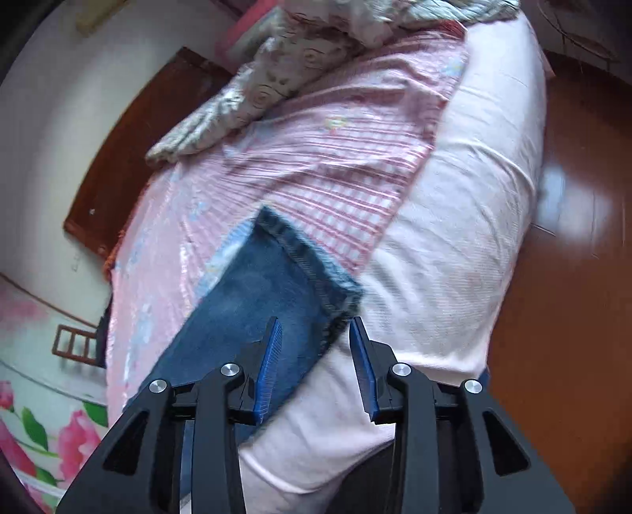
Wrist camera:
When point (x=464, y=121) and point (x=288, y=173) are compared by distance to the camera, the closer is point (x=464, y=121).
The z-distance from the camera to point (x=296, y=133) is 325 millimeters.
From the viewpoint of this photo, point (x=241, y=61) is 1258 millimeters away.
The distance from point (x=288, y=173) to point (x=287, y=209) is 59 millimeters.
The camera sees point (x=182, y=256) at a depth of 383 millimeters.
